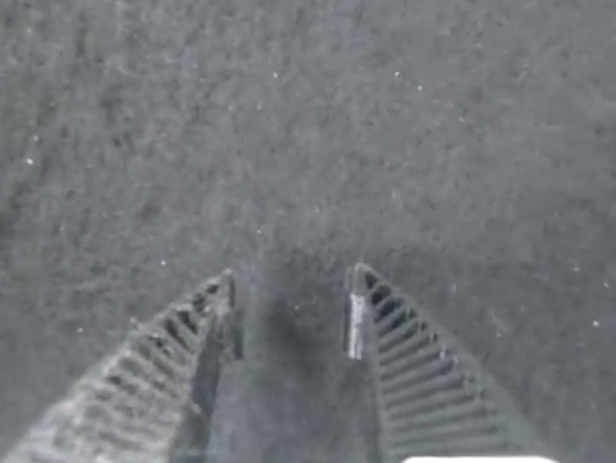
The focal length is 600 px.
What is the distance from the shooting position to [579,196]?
13.0 cm

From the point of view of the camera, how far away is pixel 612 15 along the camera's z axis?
12.9cm

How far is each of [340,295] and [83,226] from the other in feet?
0.196

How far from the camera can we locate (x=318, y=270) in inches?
5.23

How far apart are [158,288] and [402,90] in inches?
2.74

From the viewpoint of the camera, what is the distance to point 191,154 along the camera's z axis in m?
0.134

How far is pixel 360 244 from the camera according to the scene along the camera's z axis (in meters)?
0.132

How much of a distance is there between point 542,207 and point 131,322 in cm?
9.3

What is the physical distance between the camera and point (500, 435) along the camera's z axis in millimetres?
82

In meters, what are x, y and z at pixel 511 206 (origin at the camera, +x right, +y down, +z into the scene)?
(0.044, -0.005, 0.131)

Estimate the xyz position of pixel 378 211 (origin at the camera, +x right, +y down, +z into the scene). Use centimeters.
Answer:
(1.5, -0.4, 13.2)

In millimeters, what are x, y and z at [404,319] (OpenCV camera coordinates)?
(17, 15, 107)

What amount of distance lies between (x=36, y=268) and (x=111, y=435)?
0.068m

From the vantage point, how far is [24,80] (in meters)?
0.136

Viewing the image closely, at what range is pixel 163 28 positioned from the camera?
0.442ft

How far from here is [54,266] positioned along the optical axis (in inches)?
5.35

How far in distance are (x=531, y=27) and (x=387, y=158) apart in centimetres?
4.2
